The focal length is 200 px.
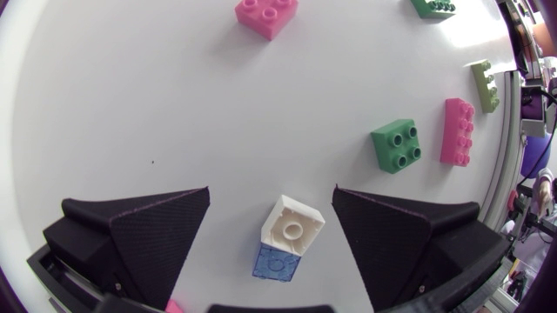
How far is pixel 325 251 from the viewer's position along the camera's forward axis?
143 mm

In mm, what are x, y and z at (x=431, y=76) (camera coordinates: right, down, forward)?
(151, -61, 131)

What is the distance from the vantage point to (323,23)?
12.8 centimetres

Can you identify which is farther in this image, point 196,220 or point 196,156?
point 196,156

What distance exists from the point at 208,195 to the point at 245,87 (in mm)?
75

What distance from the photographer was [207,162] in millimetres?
136

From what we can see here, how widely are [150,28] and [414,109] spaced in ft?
0.78

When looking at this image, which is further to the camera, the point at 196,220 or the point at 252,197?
the point at 252,197

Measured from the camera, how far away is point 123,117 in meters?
0.13

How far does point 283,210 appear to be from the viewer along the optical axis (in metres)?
0.12

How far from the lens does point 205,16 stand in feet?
0.41

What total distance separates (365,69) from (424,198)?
13.4 cm

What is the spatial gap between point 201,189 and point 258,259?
0.224 ft

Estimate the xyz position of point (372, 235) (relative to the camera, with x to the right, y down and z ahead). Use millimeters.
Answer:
(42, 38, 67)

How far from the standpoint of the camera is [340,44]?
12.9 centimetres

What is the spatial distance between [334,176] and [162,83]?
14.8 cm

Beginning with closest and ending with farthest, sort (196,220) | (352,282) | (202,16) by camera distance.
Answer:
(196,220) < (202,16) < (352,282)

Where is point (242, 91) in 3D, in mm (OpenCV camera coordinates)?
(-18, -34, 132)

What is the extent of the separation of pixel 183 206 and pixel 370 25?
0.594ft

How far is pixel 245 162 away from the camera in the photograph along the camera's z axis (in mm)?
136

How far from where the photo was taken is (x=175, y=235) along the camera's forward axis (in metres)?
0.07

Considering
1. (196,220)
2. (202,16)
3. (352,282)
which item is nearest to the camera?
(196,220)

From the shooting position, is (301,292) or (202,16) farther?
(301,292)
